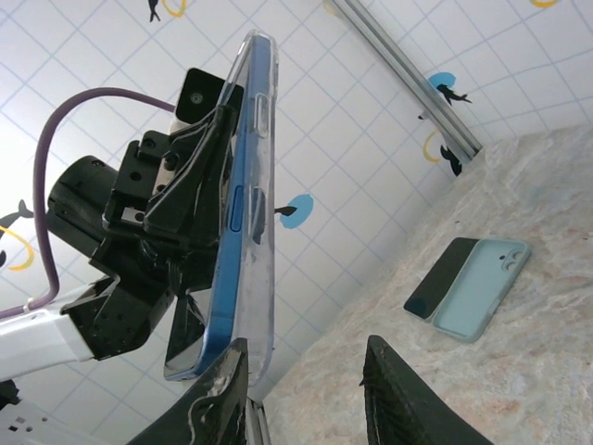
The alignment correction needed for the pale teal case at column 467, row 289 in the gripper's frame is 9 inches to the right and 9 inches down.
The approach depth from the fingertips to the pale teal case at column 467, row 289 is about 13 inches.
